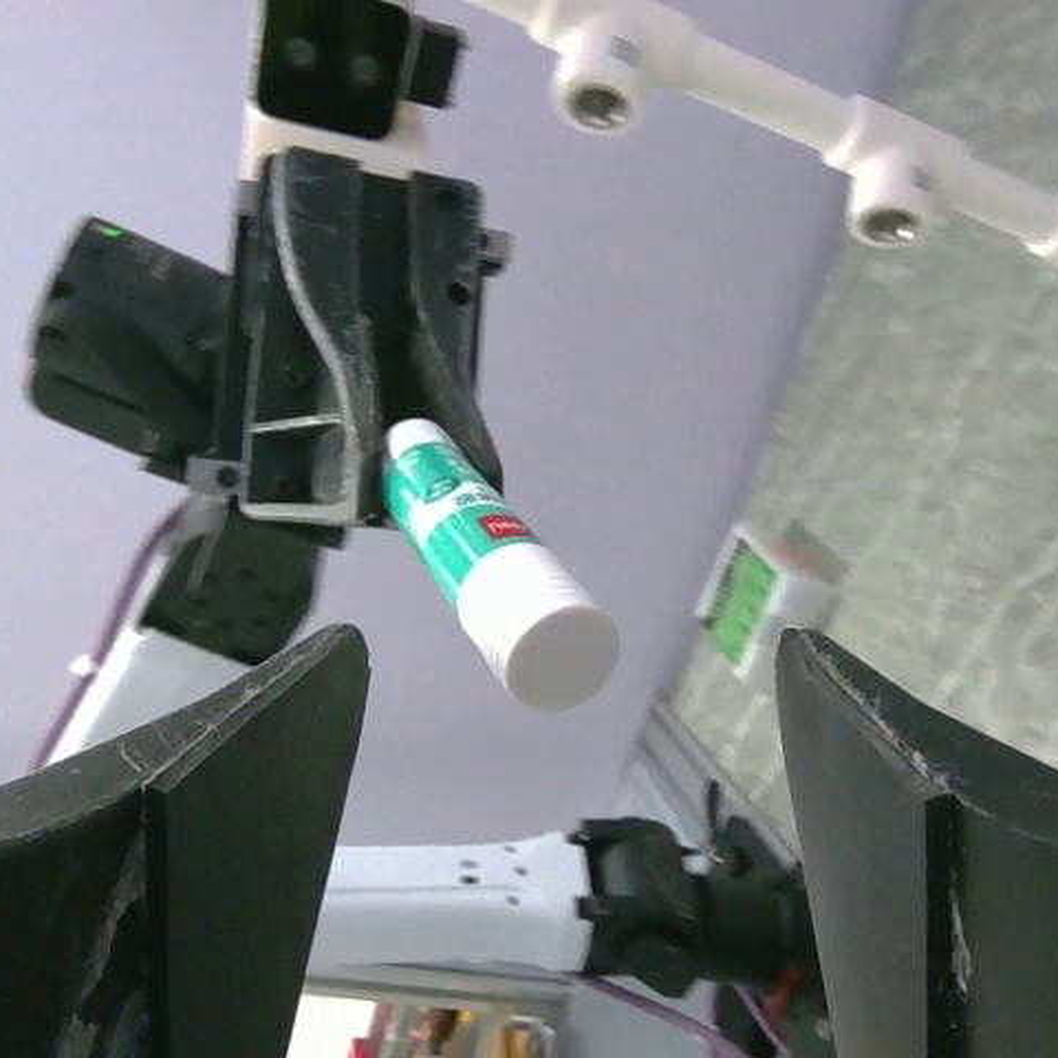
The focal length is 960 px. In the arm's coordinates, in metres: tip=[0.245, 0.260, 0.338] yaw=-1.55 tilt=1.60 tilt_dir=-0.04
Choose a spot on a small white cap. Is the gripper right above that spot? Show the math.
Small white cap: at (543, 633)
Spot straight below the gripper: (573, 644)
Gap right in the picture: about 0.003 m
Gap up in the picture: about -0.001 m
Picture right, in the arm's axes = (cos(yaw), sin(yaw)) = (cos(-1.55), sin(-1.55)) = (0.021, -1.000)
Picture up, in the arm's axes = (-sin(yaw), cos(yaw)) = (1.000, 0.021)
Move = gap right * picture right + gap up * picture up = 0.003 * (0.021, -1.000) + (-0.001) * (1.000, 0.021) = (-0.001, -0.003) m
Goal = tip + move = (0.245, 0.260) + (-0.001, -0.003) = (0.244, 0.257) m
Distance to move = sqrt((-0.001)^2 + (-0.003)^2) = 0.003 m
Lined up (within 0.02 m)? 0.003 < 0.02, so yes
